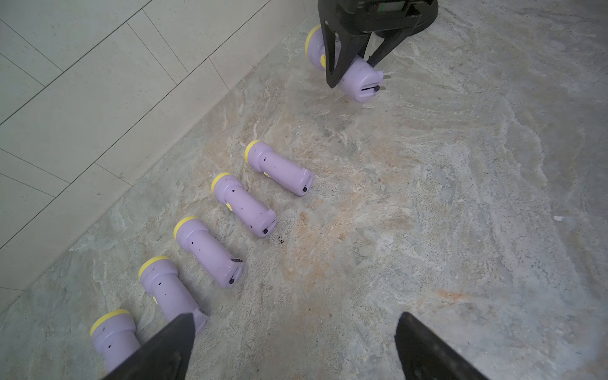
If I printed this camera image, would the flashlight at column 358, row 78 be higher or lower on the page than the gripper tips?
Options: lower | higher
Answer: higher
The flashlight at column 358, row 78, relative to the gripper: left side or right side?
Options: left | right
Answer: right
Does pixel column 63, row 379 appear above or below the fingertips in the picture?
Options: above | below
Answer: below
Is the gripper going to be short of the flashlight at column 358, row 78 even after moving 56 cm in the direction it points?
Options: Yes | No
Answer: No
